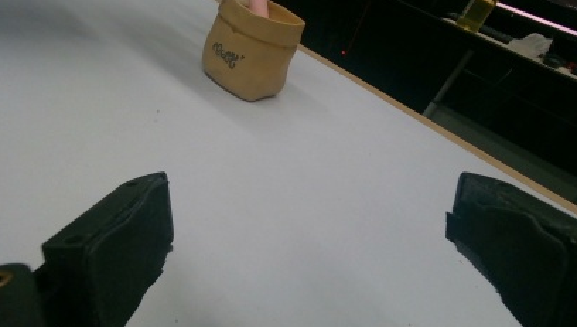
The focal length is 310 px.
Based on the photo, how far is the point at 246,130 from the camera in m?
0.25

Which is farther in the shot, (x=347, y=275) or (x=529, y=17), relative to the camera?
(x=529, y=17)

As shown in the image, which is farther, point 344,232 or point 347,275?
point 344,232

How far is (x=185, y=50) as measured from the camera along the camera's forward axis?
1.104ft

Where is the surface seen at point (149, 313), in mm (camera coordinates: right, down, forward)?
(-56, 61, 123)

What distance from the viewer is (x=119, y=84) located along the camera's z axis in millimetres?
242

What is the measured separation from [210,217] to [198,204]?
0.01 meters

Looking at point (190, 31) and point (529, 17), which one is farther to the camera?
point (529, 17)

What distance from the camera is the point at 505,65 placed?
0.92m

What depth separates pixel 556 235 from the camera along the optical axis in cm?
6.1

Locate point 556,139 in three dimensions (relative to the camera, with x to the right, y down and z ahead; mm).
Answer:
(1191, -107, 1371)

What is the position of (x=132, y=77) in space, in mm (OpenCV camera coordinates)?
(-132, -73, 257)

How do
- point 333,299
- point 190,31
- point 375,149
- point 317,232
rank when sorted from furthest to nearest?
point 190,31 > point 375,149 > point 317,232 > point 333,299

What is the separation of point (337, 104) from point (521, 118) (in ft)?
4.84

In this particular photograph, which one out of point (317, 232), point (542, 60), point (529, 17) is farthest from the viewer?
point (529, 17)

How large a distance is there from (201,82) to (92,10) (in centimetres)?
16.9

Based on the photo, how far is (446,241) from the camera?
22.4cm

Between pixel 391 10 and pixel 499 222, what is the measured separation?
116.6 cm

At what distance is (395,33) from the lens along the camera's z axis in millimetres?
1549

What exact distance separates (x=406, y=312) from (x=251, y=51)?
0.22 meters

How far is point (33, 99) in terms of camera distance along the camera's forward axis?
19.6 cm

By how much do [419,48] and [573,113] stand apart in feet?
2.29

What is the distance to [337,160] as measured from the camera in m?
0.26
